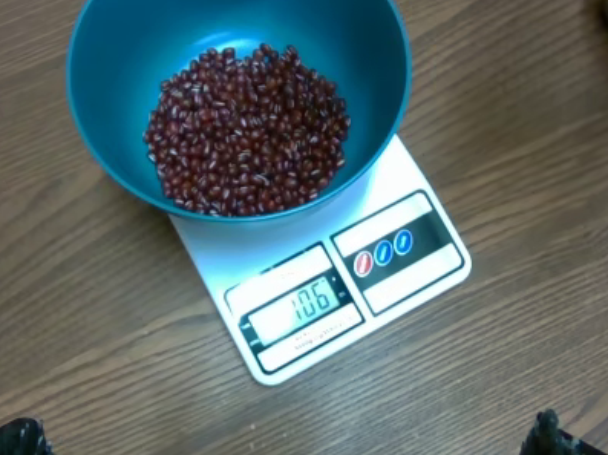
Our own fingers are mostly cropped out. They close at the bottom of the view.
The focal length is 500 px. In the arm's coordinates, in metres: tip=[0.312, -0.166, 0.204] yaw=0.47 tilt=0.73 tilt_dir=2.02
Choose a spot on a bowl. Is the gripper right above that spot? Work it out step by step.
Bowl: pixel (141, 36)
Going straight down, the gripper lands at: (281, 424)
Offset right in the image ~ -0.082 m
Offset up in the image ~ 0.212 m
Image right, in the arm's axes = (cos(yaw), sin(yaw)) = (cos(0.47), sin(0.47)) = (0.892, 0.453)
Image up, in the arm's axes = (-sin(yaw), cos(yaw)) = (-0.453, 0.892)
Move = offset right * image right + offset up * image up = -0.082 * (0.892, 0.453) + 0.212 * (-0.453, 0.892) = (-0.169, 0.152) m
Target = tip + move = (0.312, -0.166) + (-0.169, 0.152) = (0.143, -0.014) m
Length of the move = sqrt((-0.169)**2 + 0.152**2) = 0.227 m
Lined up (within 0.02 m)? 0.227 >= 0.02, so no
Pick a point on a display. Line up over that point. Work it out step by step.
Display: pixel (308, 302)
Going straight down, the gripper lands at: (281, 424)
Offset right in the image ~ 0.016 m
Offset up in the image ~ 0.071 m
Image right, in the arm's axes = (cos(yaw), sin(yaw)) = (cos(0.47), sin(0.47)) = (0.892, 0.453)
Image up, in the arm's axes = (-sin(yaw), cos(yaw)) = (-0.453, 0.892)
Move = offset right * image right + offset up * image up = 0.016 * (0.892, 0.453) + 0.071 * (-0.453, 0.892) = (-0.018, 0.071) m
Target = tip + move = (0.312, -0.166) + (-0.018, 0.071) = (0.294, -0.095) m
Length of the move = sqrt((-0.018)**2 + 0.071**2) = 0.073 m
Already lined up (within 0.02 m)? 0.073 >= 0.02, so no
